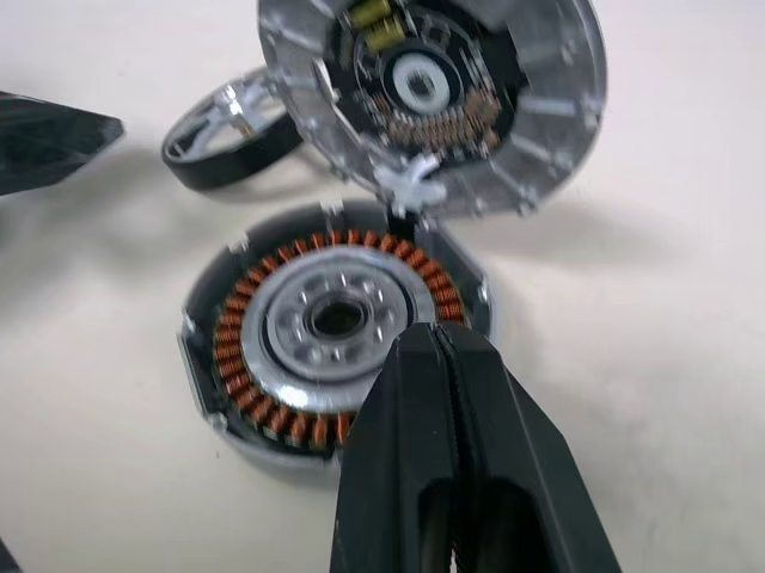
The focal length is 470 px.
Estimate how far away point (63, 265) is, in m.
0.20
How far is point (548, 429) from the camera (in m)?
0.07
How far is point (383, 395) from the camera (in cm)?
7.3
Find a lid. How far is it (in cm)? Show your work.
Position in the image: (458, 106)
Edge pixels: (287, 108), (603, 108)
Apparent span = 603 - 287 = 316 px
Physical span: about 8.7 cm
Depth = focal length * physical span / apparent span = 470 * 8.7 / 316 = 12.9 cm
